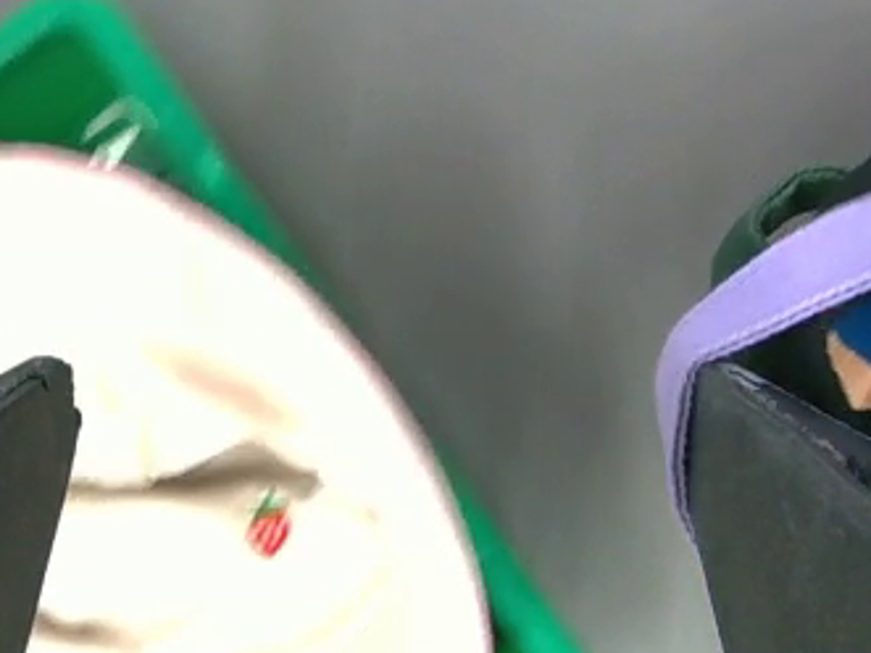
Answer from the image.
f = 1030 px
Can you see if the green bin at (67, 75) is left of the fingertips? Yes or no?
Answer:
yes
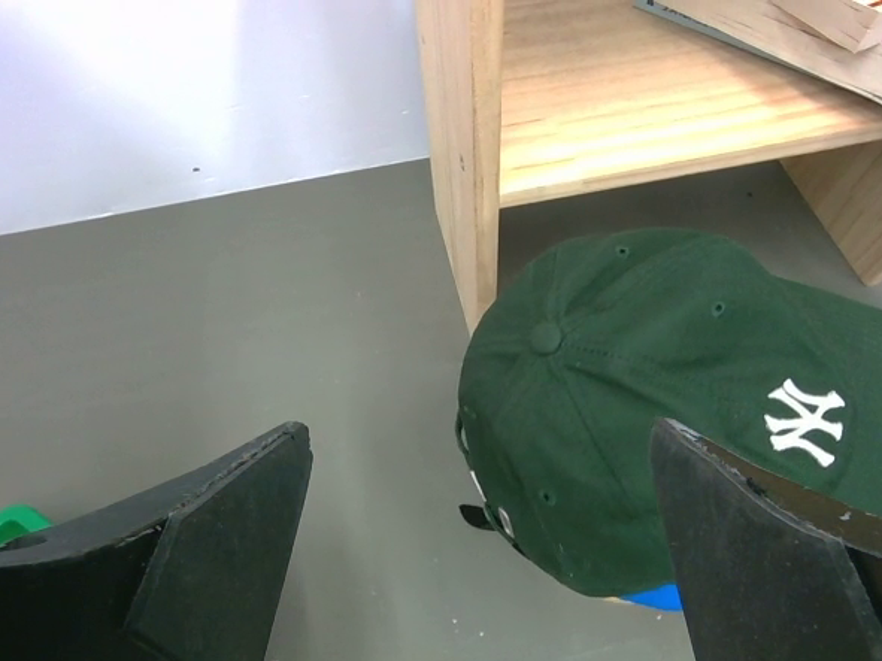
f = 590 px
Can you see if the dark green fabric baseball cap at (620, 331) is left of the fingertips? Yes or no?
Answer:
no
